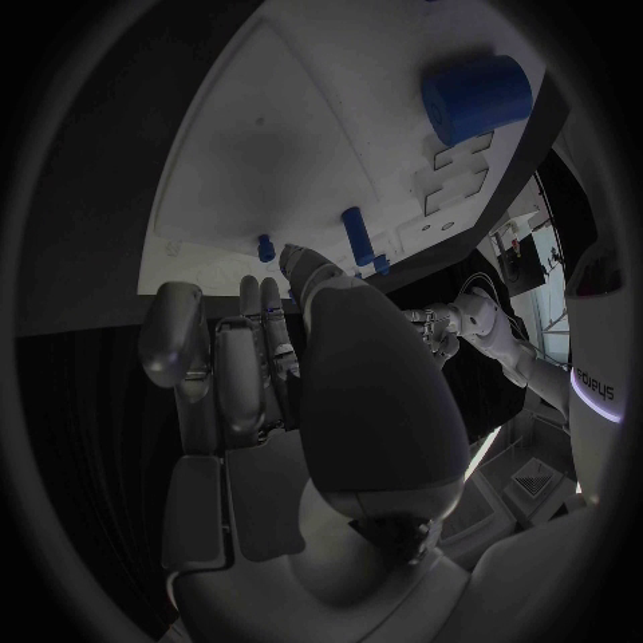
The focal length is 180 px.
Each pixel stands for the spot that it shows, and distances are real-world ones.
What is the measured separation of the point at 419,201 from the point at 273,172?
0.138 meters

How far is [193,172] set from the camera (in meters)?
0.066

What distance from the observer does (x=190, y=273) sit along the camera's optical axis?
0.149 metres

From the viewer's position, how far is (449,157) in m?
0.091

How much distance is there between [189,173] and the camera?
65mm

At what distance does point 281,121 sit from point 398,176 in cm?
10.9

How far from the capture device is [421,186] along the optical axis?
0.405ft

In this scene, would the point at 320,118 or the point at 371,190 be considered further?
the point at 371,190

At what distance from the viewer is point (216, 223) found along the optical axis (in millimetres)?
102

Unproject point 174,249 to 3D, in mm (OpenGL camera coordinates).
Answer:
(-110, 44, -111)

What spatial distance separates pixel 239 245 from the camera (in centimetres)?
13.3

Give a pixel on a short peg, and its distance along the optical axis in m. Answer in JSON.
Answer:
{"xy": [267, 247], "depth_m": 0.128}

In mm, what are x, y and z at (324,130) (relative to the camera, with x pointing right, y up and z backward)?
(4, 76, -71)

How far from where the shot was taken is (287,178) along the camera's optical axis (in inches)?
3.66

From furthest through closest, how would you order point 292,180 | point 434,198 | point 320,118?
point 434,198 > point 292,180 > point 320,118

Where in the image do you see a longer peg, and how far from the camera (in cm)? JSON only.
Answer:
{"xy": [359, 237], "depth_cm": 13.1}

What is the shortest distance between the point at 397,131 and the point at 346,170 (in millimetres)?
42

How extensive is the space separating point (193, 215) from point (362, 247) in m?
0.118

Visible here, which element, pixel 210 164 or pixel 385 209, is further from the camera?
pixel 385 209
